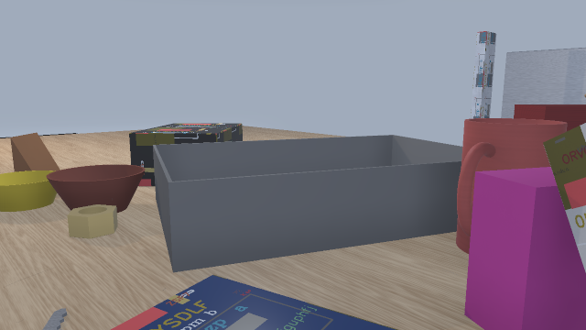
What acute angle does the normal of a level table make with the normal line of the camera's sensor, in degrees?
80
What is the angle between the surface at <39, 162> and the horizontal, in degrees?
63
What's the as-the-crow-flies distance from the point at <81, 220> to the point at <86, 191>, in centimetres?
6
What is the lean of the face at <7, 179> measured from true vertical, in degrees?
23
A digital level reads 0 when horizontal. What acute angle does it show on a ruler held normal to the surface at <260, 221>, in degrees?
0
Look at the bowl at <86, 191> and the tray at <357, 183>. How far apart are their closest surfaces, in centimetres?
1
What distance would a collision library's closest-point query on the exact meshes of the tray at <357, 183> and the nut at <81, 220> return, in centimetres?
4
